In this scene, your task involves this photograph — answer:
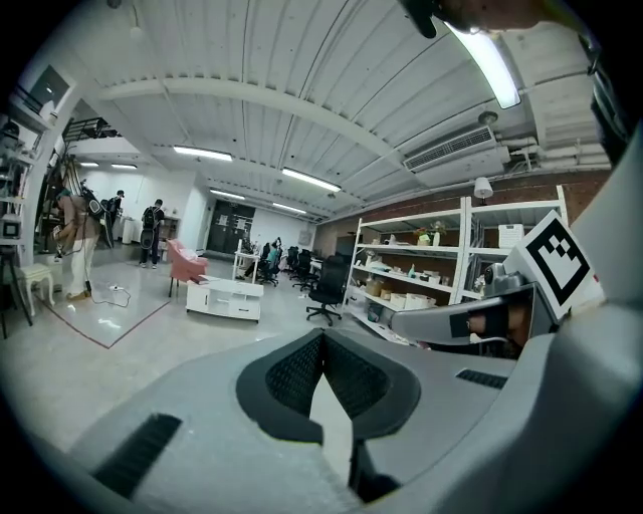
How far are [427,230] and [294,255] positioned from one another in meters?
4.492

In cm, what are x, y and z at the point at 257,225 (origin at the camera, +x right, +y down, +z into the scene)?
(-236.6, -110.2, 533.2)

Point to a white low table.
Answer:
(224, 298)

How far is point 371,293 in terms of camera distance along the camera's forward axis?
2388 millimetres

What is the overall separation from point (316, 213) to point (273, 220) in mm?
1648

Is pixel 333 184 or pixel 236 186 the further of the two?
pixel 236 186

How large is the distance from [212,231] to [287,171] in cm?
429.9

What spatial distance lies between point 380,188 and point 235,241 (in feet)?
16.748

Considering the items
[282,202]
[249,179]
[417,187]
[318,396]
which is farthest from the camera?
[282,202]

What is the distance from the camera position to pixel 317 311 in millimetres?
2523

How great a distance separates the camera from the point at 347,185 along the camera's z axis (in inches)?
138.84

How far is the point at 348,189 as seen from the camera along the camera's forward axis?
375.1cm

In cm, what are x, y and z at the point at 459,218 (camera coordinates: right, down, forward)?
(164.2, -43.8, 141.6)

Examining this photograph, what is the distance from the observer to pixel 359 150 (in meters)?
2.183

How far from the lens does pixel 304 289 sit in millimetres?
4412

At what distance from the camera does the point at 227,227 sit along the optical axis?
202.16 inches

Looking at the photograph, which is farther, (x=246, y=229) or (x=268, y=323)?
(x=246, y=229)

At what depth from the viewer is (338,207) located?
532.3 cm
